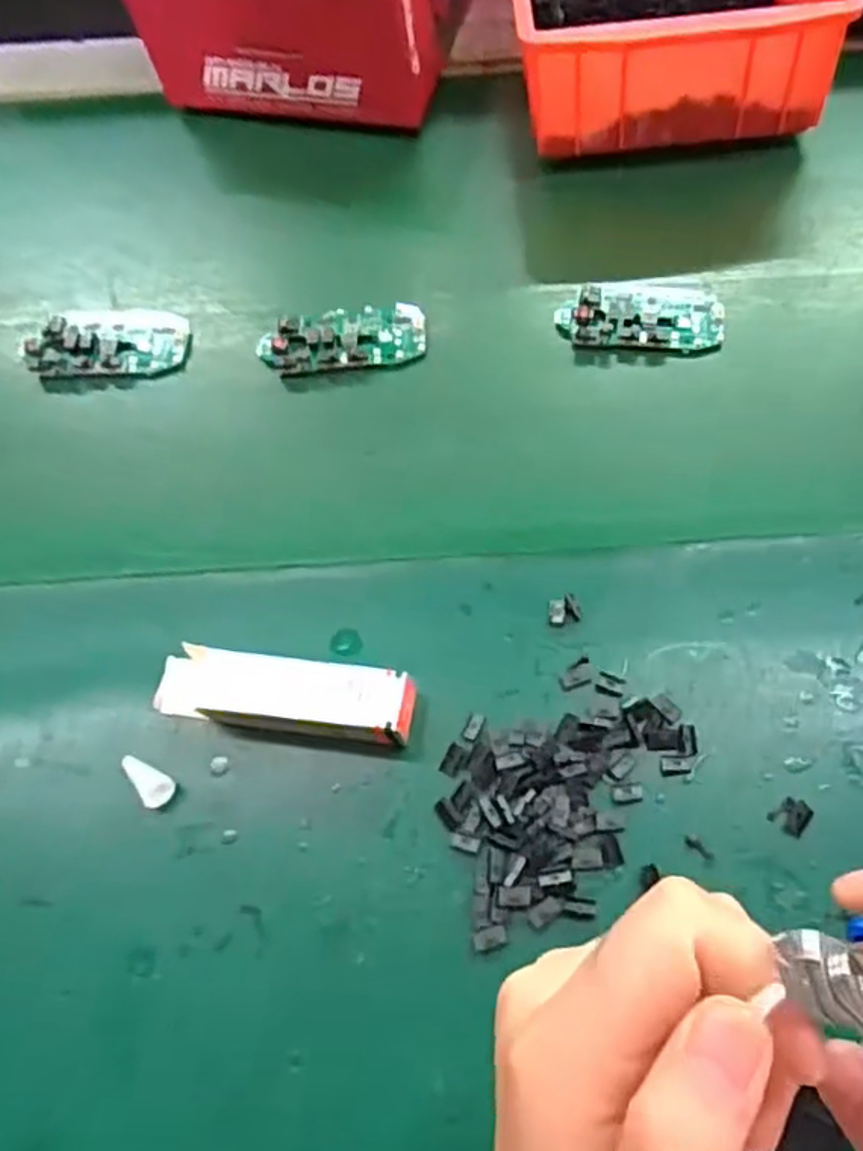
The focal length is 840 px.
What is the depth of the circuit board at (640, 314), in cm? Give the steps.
Endpoints: (554, 314), (725, 324)
Physical size ≈ 10.3 cm
Apparent size = √((725 − 554)² + (324 − 314)²) = 171 px
Depth = focal length × physical size / apparent size = 840 × 10.3 / 171 = 50.6 cm
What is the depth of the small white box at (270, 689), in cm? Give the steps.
Endpoints: (160, 678), (414, 712)
Physical size ≈ 11.8 cm
Apparent size = √((414 − 160)² + (712 − 678)²) = 256 px
Depth = focal length × physical size / apparent size = 840 × 11.8 / 256 = 38.7 cm
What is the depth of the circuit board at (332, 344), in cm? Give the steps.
Endpoints: (256, 351), (426, 331)
Physical size ≈ 10.3 cm
Apparent size = √((426 − 256)² + (351 − 331)²) = 171 px
Depth = focal length × physical size / apparent size = 840 × 10.3 / 171 = 50.6 cm
